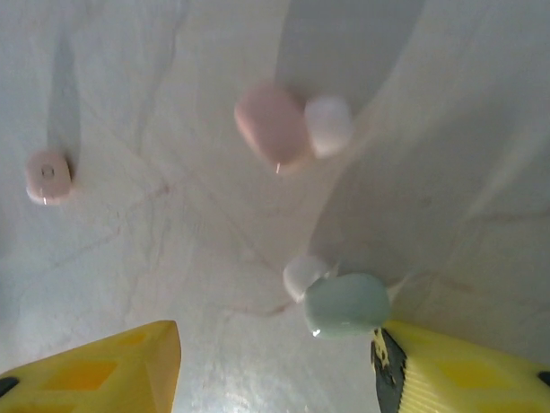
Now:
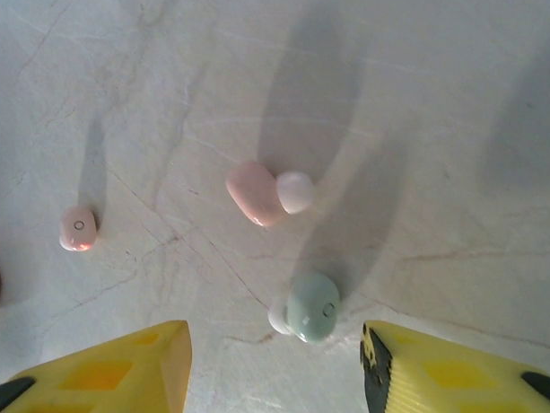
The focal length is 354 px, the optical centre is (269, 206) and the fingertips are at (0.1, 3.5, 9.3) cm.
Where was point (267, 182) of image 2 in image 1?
[289, 113]
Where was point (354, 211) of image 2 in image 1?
[407, 154]
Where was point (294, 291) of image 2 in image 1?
[315, 253]
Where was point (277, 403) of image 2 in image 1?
[287, 383]
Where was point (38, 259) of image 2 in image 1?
[5, 210]
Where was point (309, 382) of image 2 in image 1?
[328, 363]
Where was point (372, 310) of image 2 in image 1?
[419, 281]
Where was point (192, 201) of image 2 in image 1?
[187, 142]
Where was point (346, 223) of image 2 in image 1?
[394, 170]
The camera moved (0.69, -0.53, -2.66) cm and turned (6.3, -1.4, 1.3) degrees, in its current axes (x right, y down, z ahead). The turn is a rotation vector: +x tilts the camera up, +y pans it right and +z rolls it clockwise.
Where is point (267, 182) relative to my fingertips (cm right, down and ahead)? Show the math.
In image 1: (289, 113)
Lens distortion: small
Corrected for the turn = (289, 113) rotated by (-6.3, 1.4, -1.3) degrees = (296, 153)
Disparity in x = 296 − 267 = 29 px
Pixels from centre = 296 − 269 = 27 px
Depth = (focal length × move right − pixels from centre × move ahead) / disparity = (354 × 0.69 − 27 × (-2.66)) / 29 = (244.26 − (-71.82)) / 29 = 316.08 / 29 = 10.9 cm
Right of the camera = (x − centre x) × depth / focal length = (267 − 269) × 10.9 / 354 = -0.1 cm
Down from the camera = (y − centre y) × depth / focal length = (182 − 206) × 10.9 / 354 = -0.7 cm
From the fingertips = (right, down, depth) − fingertips = (-0.1, -0.7, 10.9) − (0.1, 3.5, 9.3) = (-0.2, -4.2, 1.6) cm
Between the fingers? no
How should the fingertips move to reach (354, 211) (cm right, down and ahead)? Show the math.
In image 1: (407, 154)
Lens distortion: small
Corrected for the turn = (407, 154) rotated by (-6.3, 1.4, -1.3) degrees = (415, 190)
Disparity in x = 415 − 354 = 61 px
Pixels from centre = 415 − 269 = 146 px
Depth = (focal length × move right − pixels from centre × move ahead) / disparity = (354 × 0.69 − 146 × (-2.66)) / 61 = (244.26 − (-388.36)) / 61 = 632.62 / 61 = 10.4 cm
Right of the camera = (x − centre x) × depth / focal length = (354 − 269) × 10.4 / 354 = 2.5 cm
Down from the camera = (y − centre y) × depth / focal length = (211 − 206) × 10.4 / 354 = 0.1 cm
From the fingertips = (right, down, depth) − fingertips = (2.5, 0.1, 10.4) − (0.1, 3.5, 9.3) = (2.4, -3.4, 1.1) cm
Between the fingers? no
